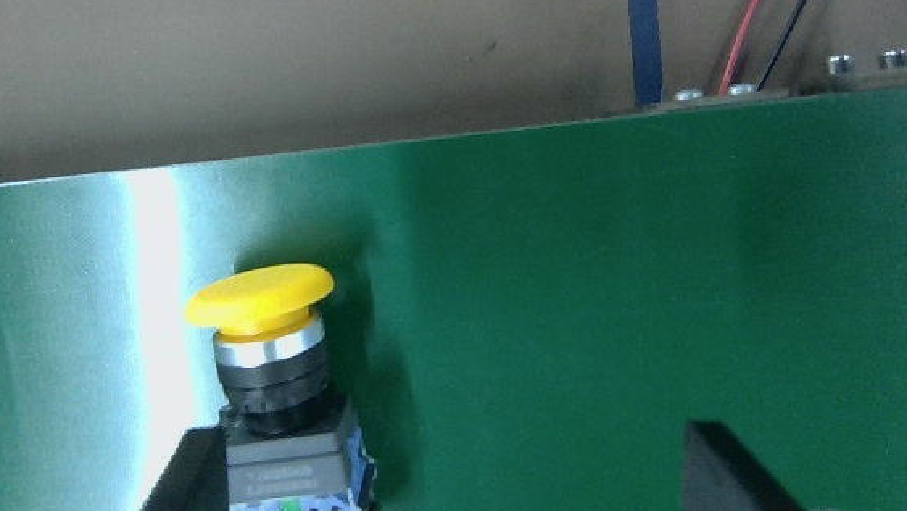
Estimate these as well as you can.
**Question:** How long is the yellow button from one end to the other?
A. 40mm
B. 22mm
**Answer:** A

